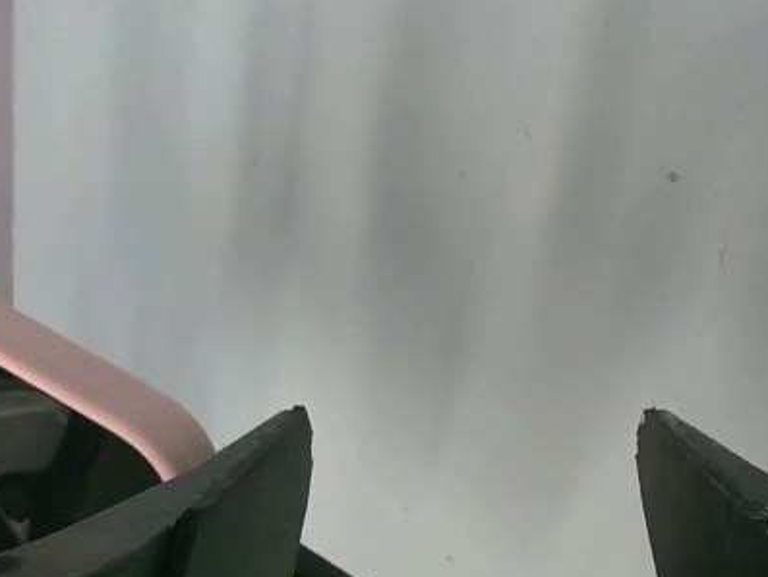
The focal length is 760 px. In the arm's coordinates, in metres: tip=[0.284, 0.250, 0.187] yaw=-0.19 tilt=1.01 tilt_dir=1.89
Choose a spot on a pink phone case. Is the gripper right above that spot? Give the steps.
Pink phone case: pixel (97, 390)
Spot straight below the gripper: (756, 362)
Offset right in the picture ≈ -0.044 m
Offset up in the picture ≈ 0.010 m (measured parallel to the ground, though from here the point appears below the landing spot)
Picture right, in the arm's axes = (cos(yaw), sin(yaw)) = (cos(-0.19), sin(-0.19)) = (0.982, -0.189)
Picture up, in the arm's axes = (-sin(yaw), cos(yaw)) = (0.189, 0.982)
Move = offset right × picture right + offset up × picture up = -0.044 × (0.982, -0.189) + 0.010 × (0.189, 0.982) = (-0.041, 0.018) m
Goal = tip + move = (0.284, 0.250) + (-0.041, 0.018) = (0.243, 0.268) m
Distance to move = √((-0.041)² + 0.018²) = 0.045 m
Lined up (within 0.02 m)? 0.045 ≥ 0.02, so no
